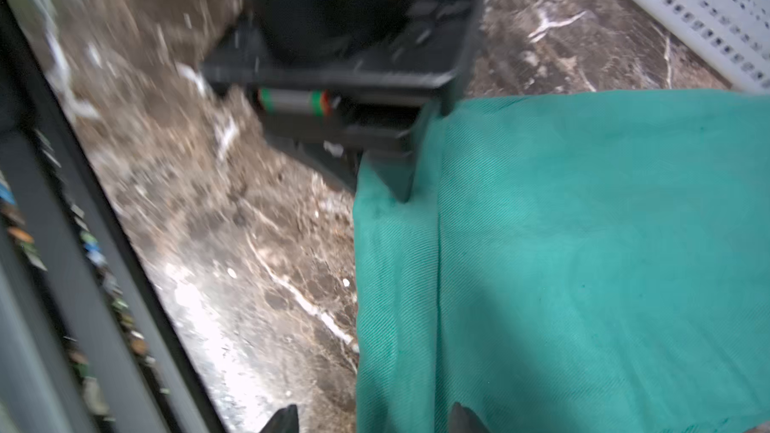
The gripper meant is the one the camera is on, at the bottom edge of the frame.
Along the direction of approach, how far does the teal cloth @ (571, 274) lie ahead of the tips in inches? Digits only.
3.8
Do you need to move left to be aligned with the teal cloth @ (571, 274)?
No
